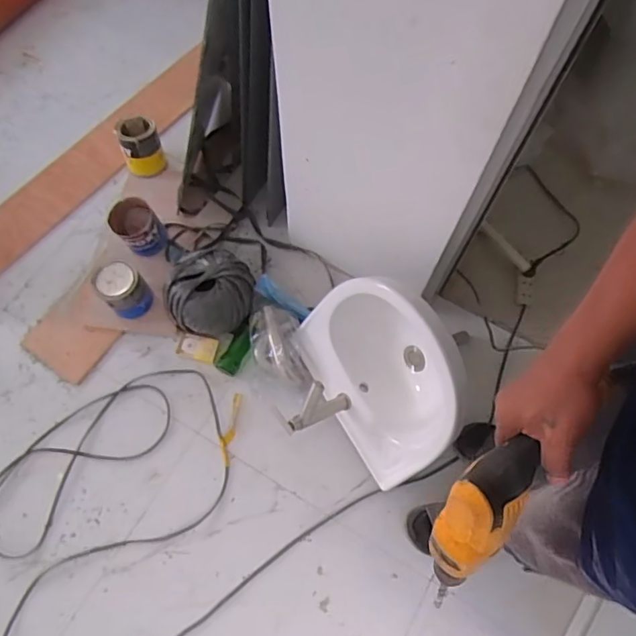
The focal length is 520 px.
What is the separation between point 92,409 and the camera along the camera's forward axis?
47.57 inches

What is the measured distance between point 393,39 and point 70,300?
0.967 m

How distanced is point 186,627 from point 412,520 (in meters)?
0.504

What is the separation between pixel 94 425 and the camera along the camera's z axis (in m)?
1.196

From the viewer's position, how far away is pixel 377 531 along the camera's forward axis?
3.686ft

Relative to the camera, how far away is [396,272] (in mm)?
1199

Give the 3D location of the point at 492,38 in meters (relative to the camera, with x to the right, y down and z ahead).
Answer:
(0.208, -0.334, 0.626)

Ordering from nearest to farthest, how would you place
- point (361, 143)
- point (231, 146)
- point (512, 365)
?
1. point (361, 143)
2. point (512, 365)
3. point (231, 146)

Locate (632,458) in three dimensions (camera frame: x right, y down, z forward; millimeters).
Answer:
(291, 130, 484)

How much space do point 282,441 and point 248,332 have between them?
0.873 ft

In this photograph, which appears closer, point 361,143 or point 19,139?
point 361,143

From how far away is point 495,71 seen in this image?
66.2 cm

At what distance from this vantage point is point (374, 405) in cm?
112.9

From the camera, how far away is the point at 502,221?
56.24 inches

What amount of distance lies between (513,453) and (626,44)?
3.750 feet

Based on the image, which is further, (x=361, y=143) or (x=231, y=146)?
(x=231, y=146)

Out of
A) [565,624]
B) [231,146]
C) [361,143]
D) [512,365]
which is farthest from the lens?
[231,146]

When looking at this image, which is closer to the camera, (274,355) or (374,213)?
(374,213)

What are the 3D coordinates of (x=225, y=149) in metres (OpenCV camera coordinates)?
(-0.256, -0.467, 1.454)

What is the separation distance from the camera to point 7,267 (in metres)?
1.370

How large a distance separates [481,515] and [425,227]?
0.648 meters

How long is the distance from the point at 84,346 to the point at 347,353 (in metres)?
0.630

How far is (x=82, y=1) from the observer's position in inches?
61.42
